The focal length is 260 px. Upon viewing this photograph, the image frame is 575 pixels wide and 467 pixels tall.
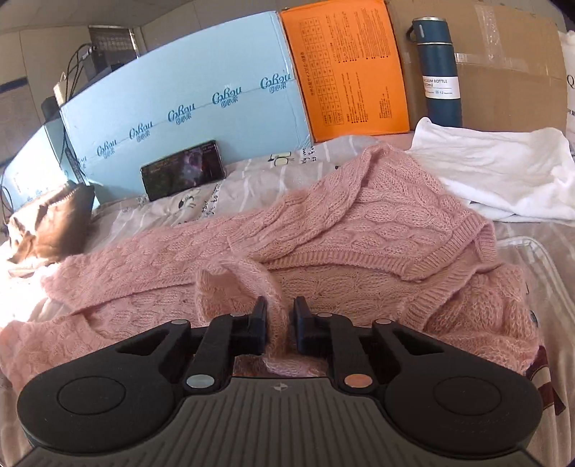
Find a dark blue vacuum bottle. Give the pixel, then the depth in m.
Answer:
(438, 72), 0.330 m

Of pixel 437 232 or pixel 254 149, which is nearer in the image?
pixel 437 232

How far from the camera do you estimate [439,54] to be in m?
0.31

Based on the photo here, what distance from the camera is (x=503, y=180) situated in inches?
7.80

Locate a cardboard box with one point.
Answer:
(503,65)

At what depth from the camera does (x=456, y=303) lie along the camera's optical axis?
0.13 m

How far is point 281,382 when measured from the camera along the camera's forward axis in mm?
57

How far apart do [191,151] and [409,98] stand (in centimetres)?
44.7

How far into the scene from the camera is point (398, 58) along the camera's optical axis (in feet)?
1.30

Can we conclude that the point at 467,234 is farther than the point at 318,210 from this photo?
No

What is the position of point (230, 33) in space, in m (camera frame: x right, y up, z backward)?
(-0.091, 0.395, -0.398)

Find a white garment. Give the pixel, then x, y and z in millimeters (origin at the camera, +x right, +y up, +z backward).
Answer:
[503, 180], at (232, 61, -198)

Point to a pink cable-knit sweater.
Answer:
(323, 230)

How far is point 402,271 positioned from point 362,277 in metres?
0.03

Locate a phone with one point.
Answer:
[183,169]

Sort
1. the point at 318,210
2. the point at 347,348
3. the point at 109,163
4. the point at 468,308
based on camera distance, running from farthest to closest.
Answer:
the point at 109,163, the point at 318,210, the point at 468,308, the point at 347,348

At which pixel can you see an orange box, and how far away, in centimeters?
[349,68], 44.5 centimeters

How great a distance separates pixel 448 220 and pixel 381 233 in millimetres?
61

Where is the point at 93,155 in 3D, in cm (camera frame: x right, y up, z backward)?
(-43.6, 19.9, -50.4)

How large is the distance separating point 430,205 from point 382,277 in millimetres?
97

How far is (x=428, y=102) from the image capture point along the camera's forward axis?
0.39 meters

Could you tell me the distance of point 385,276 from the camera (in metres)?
0.17

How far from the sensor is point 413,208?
0.707 ft
